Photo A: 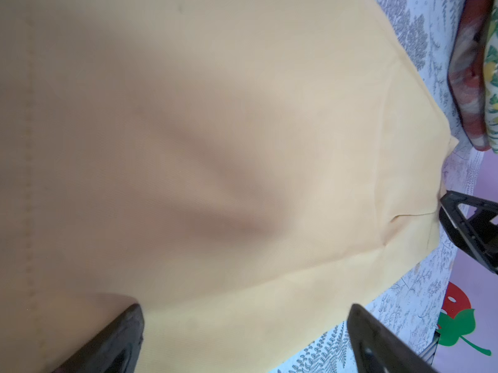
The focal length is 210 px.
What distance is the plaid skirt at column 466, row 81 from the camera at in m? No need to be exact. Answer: Around 0.26 m.
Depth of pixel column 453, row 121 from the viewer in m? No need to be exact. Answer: Around 0.32 m.
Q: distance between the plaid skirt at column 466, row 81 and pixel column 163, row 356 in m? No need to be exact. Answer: Around 0.39 m.
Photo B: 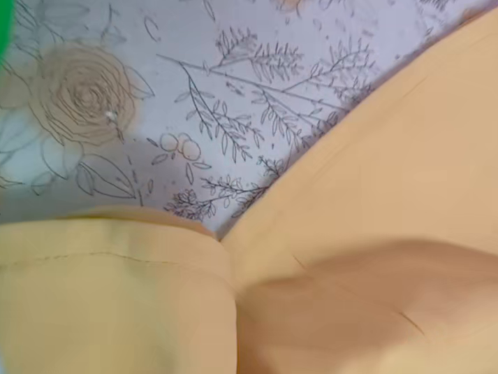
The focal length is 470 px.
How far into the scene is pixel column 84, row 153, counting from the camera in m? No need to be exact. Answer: Around 0.24 m.
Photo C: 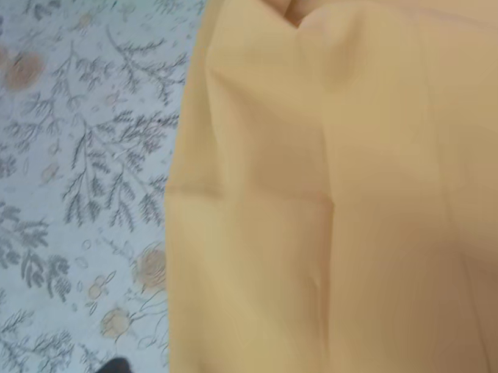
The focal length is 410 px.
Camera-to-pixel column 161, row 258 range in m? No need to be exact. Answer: Around 0.30 m.
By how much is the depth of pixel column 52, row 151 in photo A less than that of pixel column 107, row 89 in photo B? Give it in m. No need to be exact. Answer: 0.17 m.
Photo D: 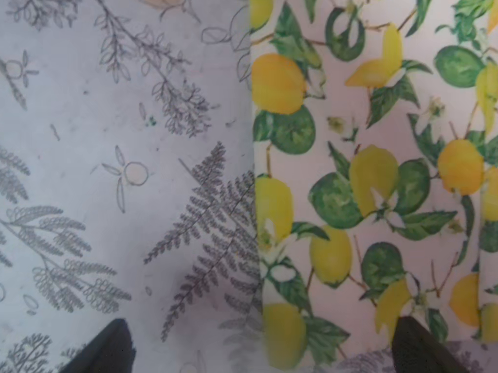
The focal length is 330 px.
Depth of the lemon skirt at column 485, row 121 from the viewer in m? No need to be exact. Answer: Around 0.14 m.
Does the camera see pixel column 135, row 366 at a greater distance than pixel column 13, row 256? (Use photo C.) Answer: No.
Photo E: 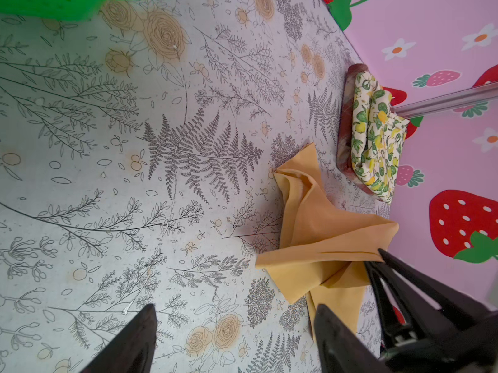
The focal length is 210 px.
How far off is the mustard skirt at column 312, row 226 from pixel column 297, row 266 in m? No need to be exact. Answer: Around 0.06 m.
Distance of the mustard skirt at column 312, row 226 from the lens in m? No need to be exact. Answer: Around 0.29 m.
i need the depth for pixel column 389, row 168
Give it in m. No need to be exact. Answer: Around 0.52 m.
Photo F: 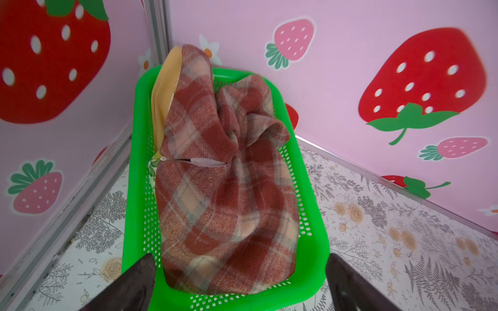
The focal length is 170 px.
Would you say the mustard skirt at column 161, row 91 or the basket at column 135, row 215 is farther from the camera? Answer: The mustard skirt.
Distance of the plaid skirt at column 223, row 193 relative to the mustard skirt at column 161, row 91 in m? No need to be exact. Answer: Around 0.18 m.
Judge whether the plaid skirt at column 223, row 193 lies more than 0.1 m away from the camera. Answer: Yes.
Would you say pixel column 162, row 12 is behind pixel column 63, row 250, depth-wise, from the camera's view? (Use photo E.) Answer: Yes.
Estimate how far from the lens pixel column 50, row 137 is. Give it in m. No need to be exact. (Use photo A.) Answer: Around 0.07 m.
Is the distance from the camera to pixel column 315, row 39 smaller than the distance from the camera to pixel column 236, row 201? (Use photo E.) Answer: No.
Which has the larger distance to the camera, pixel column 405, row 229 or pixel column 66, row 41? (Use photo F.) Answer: Pixel column 405, row 229.
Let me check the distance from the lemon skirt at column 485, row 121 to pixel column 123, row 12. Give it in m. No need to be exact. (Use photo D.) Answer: Around 0.16 m.
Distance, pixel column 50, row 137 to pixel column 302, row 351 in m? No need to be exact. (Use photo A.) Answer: Around 0.22 m.
